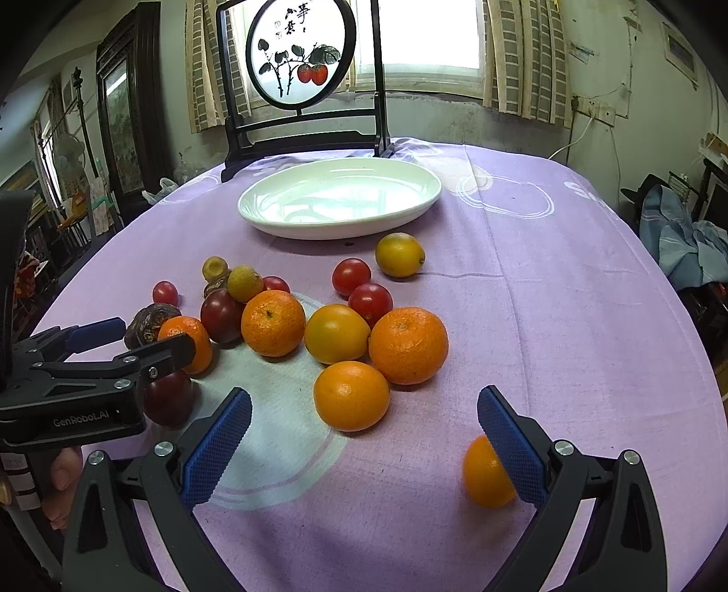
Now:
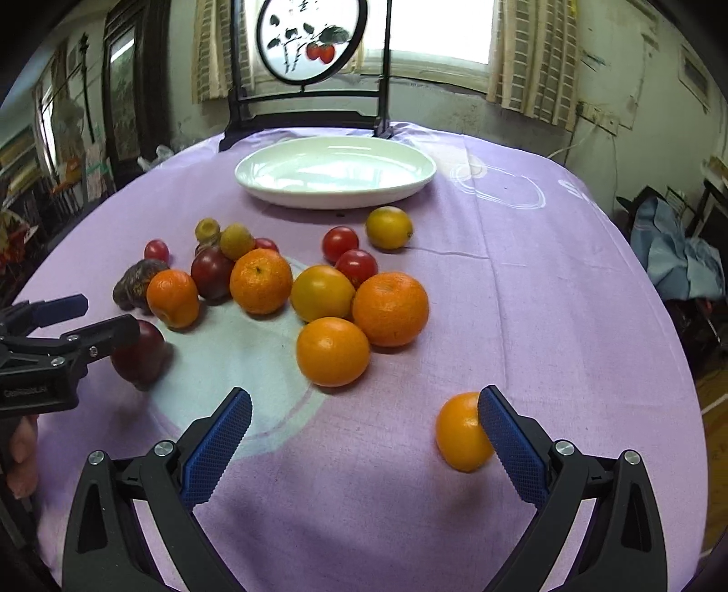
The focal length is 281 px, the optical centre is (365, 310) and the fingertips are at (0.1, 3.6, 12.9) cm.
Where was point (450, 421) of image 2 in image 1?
[476, 458]
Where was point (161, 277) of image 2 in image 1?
[170, 324]
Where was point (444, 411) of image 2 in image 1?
[469, 449]
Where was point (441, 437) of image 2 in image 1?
[467, 475]
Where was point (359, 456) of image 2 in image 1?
[384, 499]
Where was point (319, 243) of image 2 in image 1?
[329, 277]
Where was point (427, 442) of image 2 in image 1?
[452, 480]
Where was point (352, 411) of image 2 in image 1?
[375, 454]
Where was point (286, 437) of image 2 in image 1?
[309, 484]
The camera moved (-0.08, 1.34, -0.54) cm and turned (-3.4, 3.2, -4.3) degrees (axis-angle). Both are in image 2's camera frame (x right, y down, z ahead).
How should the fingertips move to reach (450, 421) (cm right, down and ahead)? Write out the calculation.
In image 1: (476, 458)
Lens distortion: too large to triangulate
Depth ~ 11.9 cm
Right of the camera ~ 3.9 cm
Down from the camera ~ 5.2 cm
Offset = (right, down, depth) - fingertips = (3.9, 5.2, 11.9) - (0.1, 3.6, 12.9) = (3.8, 1.6, -1.0) cm
Would the fingertips close on that exact spot? maybe
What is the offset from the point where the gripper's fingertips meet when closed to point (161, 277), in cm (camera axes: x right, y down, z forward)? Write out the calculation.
In image 1: (170, 324)
Lens distortion: too large to triangulate
Depth ~ 15.6 cm
Right of the camera ~ -14.1 cm
Down from the camera ~ -2.3 cm
Offset = (right, down, depth) - fingertips = (-14.1, -2.3, 15.6) - (0.1, 3.6, 12.9) = (-14.2, -5.9, 2.7) cm
Would the fingertips close on that exact spot? no
